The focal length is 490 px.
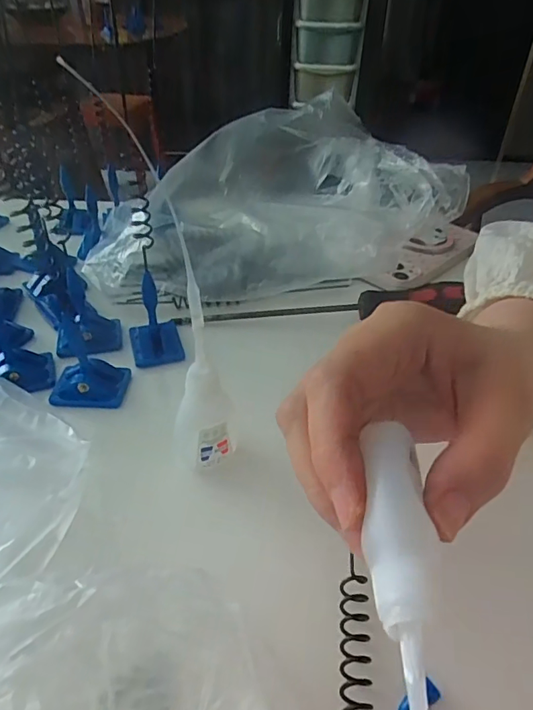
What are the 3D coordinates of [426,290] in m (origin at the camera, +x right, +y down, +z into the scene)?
(0.121, -0.048, 0.370)

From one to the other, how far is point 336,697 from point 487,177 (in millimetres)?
2776

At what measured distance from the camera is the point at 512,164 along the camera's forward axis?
2331 mm

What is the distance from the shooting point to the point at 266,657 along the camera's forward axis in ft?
0.635

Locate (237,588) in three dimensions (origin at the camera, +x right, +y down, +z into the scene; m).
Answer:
(-0.013, 0.107, 0.224)

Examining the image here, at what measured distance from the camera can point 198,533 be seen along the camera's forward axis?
246 mm

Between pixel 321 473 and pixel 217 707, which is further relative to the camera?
pixel 217 707

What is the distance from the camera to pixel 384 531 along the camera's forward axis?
138mm

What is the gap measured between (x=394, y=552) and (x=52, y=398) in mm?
243

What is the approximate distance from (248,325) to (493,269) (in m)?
0.175

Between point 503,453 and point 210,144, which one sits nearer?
point 503,453

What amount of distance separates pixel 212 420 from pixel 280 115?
29.7 cm

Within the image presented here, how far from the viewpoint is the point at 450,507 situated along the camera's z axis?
5.72 inches

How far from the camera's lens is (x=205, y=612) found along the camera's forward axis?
0.212 m

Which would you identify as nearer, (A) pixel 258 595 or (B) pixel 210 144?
(A) pixel 258 595

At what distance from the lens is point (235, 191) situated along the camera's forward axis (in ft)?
1.339

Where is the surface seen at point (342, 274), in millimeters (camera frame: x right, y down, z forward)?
(62, -66, 401)

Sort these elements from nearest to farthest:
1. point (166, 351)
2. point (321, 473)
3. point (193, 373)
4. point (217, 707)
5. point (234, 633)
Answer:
point (321, 473)
point (217, 707)
point (234, 633)
point (193, 373)
point (166, 351)

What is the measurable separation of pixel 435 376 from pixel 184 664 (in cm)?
15.0

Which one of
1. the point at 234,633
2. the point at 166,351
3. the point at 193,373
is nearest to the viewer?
the point at 234,633

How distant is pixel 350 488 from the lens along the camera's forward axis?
0.476 feet

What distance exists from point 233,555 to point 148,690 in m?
0.067

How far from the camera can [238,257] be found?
0.384 metres
